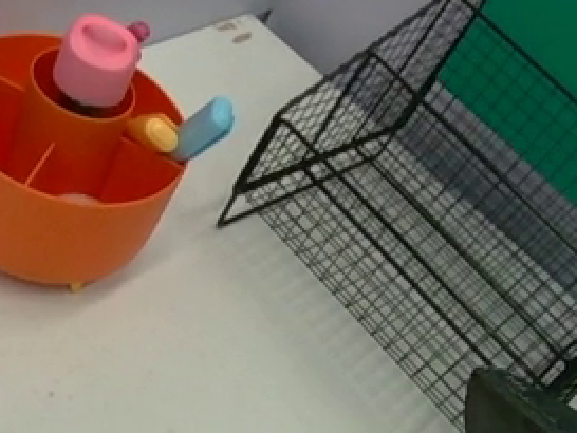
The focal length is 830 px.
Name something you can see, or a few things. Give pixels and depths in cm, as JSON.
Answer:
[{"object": "orange caddy", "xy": [58, 167], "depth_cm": 47.3}]

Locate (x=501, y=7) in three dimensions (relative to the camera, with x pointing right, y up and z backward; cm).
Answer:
(15.3, 14.9, -61.7)

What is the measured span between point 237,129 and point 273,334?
0.214m

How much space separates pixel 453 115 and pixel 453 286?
0.561ft

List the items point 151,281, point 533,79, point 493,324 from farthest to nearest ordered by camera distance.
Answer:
1. point 493,324
2. point 533,79
3. point 151,281

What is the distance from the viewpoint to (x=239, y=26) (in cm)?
83.4

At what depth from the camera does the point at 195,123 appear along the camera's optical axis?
485 mm

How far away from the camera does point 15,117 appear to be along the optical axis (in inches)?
19.08

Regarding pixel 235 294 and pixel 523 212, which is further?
pixel 523 212

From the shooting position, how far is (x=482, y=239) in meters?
0.767

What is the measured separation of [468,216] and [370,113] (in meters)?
0.135

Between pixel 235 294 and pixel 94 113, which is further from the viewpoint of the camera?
pixel 235 294

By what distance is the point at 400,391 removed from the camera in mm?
591

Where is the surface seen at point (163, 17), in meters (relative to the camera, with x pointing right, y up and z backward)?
(-0.109, 0.170, -0.728)

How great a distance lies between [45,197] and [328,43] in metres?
0.508

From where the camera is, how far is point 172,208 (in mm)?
614

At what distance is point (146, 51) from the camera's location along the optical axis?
2.412 feet

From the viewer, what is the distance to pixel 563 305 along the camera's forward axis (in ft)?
2.474
